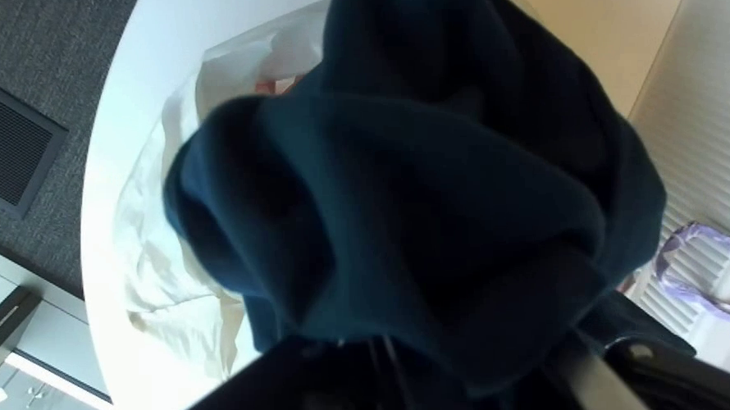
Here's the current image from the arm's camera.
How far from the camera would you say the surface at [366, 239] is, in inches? About 4.1 inches.
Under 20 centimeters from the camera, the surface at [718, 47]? No.
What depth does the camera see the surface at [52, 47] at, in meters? About 1.166 meters.
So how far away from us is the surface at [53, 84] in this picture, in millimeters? About 1196 millimeters.
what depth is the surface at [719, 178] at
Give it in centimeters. About 36.8 centimeters.
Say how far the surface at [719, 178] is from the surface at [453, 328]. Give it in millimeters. About 328 millimeters.
